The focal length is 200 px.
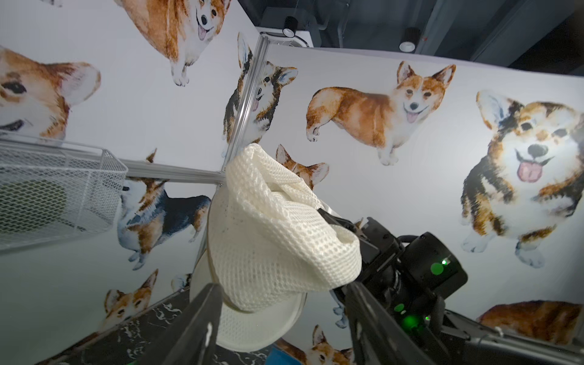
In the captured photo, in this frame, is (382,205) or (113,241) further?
(382,205)

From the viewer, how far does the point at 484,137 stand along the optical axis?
1.780 ft

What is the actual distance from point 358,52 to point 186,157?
648mm

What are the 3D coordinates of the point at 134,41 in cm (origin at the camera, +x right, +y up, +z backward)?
(-31.3, 26.7, -42.3)

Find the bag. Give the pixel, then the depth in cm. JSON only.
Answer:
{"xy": [268, 227], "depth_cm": 13.9}

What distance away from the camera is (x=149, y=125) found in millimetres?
502

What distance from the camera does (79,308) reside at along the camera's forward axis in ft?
1.557

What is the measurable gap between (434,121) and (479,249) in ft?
1.122

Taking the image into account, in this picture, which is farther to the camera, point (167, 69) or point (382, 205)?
point (382, 205)

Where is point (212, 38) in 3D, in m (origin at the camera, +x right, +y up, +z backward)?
(-0.214, 0.384, -0.599)

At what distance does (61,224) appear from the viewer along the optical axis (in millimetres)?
296

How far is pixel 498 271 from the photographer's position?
51.3 centimetres

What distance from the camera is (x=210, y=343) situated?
0.083 metres

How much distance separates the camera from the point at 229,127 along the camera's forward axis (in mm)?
774

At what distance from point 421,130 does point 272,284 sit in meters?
0.638

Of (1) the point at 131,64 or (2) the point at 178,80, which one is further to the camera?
(2) the point at 178,80

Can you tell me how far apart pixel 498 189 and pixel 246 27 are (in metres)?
0.879

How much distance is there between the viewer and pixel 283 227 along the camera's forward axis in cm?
13.4
